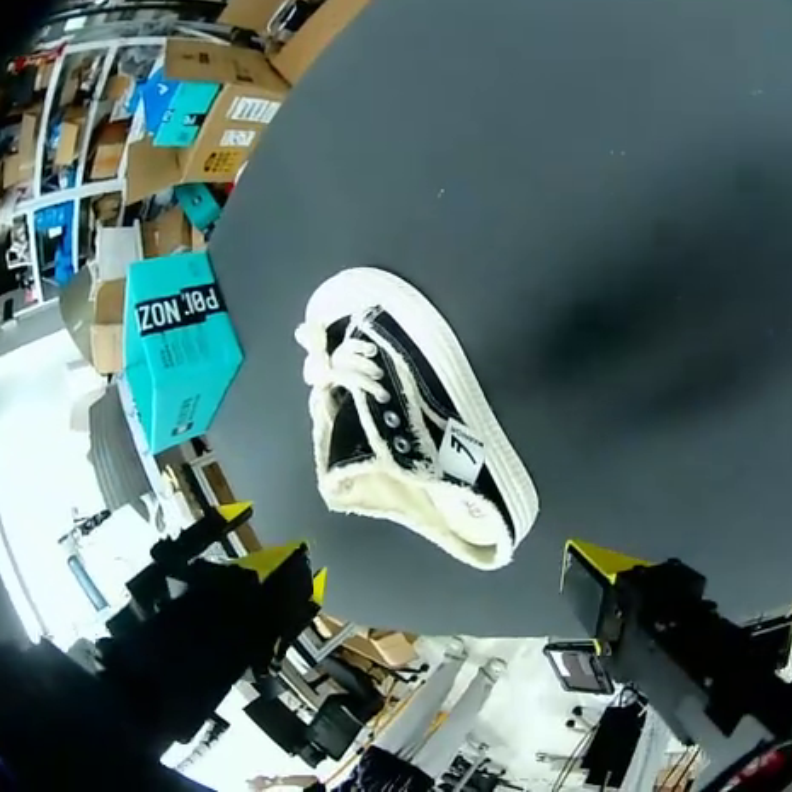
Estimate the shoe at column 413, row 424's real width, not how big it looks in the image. Approx. 13.8 centimeters
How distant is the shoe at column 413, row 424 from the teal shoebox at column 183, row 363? Approx. 37.3 centimeters
